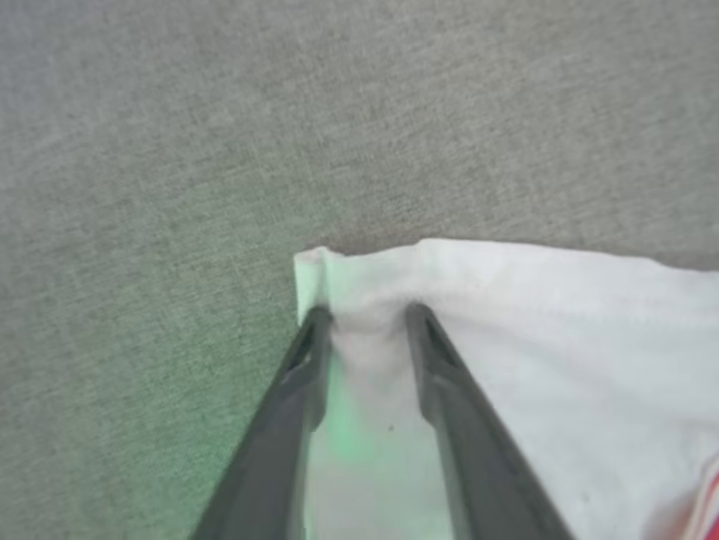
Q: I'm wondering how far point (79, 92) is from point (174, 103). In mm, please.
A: 28 millimeters.
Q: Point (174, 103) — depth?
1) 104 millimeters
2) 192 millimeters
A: 1)
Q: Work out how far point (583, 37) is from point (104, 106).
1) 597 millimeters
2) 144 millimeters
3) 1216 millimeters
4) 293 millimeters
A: 2)
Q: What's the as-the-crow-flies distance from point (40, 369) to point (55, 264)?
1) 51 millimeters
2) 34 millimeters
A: 2)
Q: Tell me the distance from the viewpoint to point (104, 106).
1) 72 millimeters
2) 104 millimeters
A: 2)
